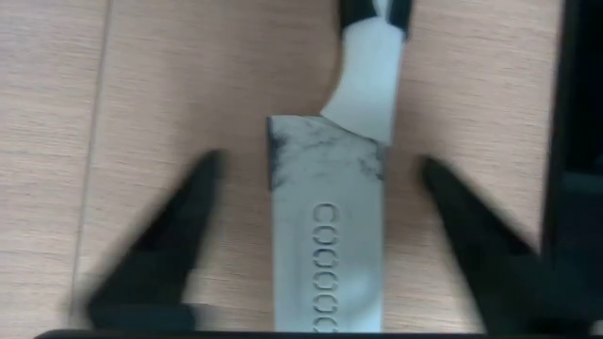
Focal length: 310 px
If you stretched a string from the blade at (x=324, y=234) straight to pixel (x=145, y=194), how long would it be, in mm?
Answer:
72mm
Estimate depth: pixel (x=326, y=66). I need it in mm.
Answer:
125mm
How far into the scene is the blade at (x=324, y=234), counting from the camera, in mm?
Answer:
116mm
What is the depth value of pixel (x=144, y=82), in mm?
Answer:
121mm
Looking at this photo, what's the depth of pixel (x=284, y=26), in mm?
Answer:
125mm
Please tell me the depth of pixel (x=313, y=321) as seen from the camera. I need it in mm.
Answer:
116mm
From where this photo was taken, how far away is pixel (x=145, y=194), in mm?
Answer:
120mm
